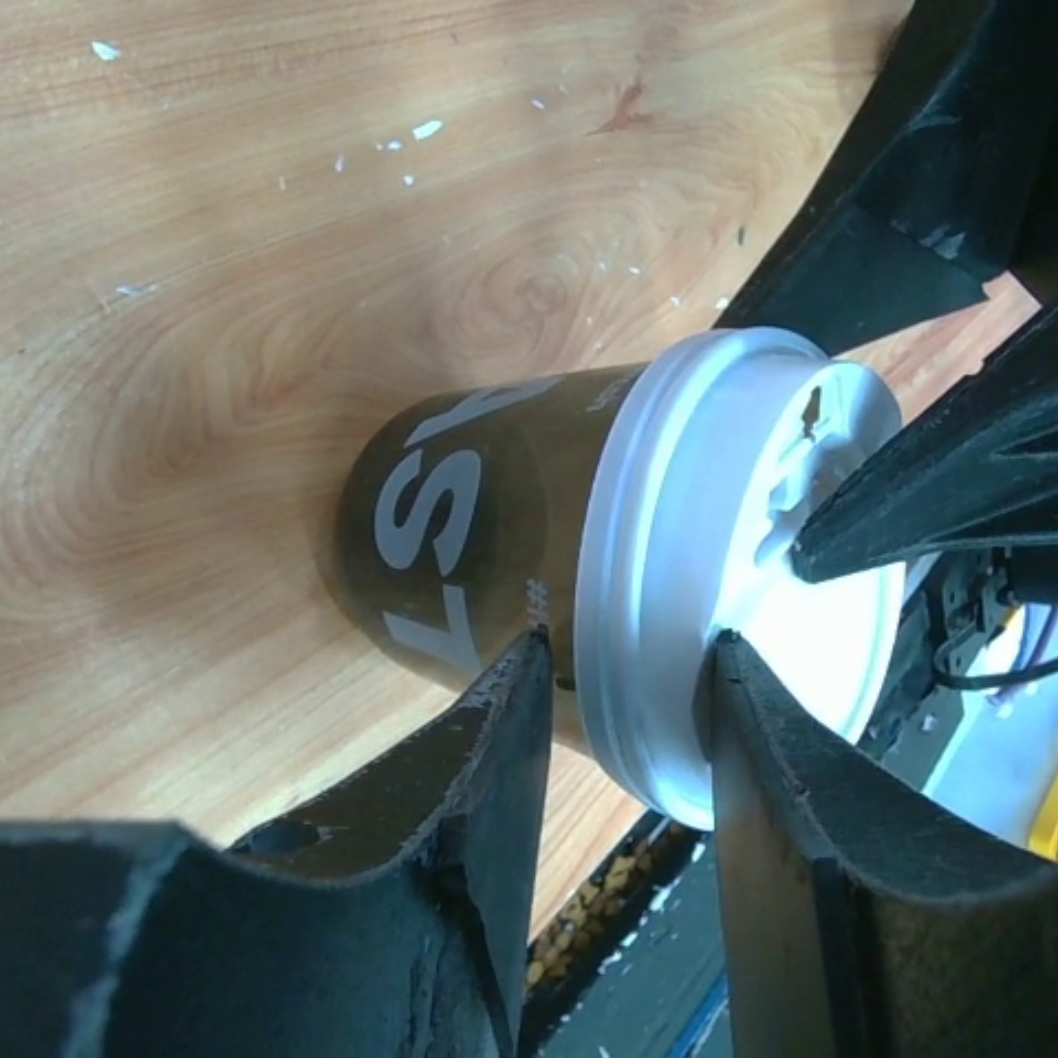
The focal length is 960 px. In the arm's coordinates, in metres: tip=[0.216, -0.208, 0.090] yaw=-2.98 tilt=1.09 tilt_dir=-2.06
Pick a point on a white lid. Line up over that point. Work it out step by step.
White lid: pixel (752, 419)
Going straight down, the gripper lands at: (423, 609)
Offset right in the picture ≈ 0.008 m
Offset up in the picture ≈ 0.036 m
Picture right, in the arm's axes = (cos(yaw), sin(yaw)) = (cos(-2.98), sin(-2.98)) = (-0.987, -0.161)
Picture up, in the arm's axes = (-sin(yaw), cos(yaw)) = (0.161, -0.987)
Move = offset right × picture right + offset up × picture up = 0.008 × (-0.987, -0.161) + 0.036 × (0.161, -0.987) = (-0.002, -0.037) m
New position = tip + move = (0.216, -0.208) + (-0.002, -0.037) = (0.214, -0.245) m
Distance to move = √((-0.002)² + (-0.037)²) = 0.037 m
Lined up before the move (within 0.02 m)? 0.037 ≥ 0.02, so no
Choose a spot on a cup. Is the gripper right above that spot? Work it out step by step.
Cup: pixel (576, 505)
Going straight down, the gripper lands at: (423, 609)
Offset right in the picture ≈ -0.006 m, after correcting for the viewing angle (in raw pixels, the point is right of the landing spot)
Offset up in the picture ≈ 0.022 m
Picture right, in the arm's axes = (cos(yaw), sin(yaw)) = (cos(-2.98), sin(-2.98)) = (-0.987, -0.161)
Picture up, in the arm's axes = (-sin(yaw), cos(yaw)) = (0.161, -0.987)
Move = offset right × picture right + offset up × picture up = -0.006 × (-0.987, -0.161) + 0.022 × (0.161, -0.987) = (0.009, -0.021) m
New position = tip + move = (0.216, -0.208) + (0.009, -0.021) = (0.225, -0.229) m
Distance to move = √(0.009² + (-0.021)²) = 0.023 m
Lined up (within 0.02 m)? 0.023 ≥ 0.02, so no
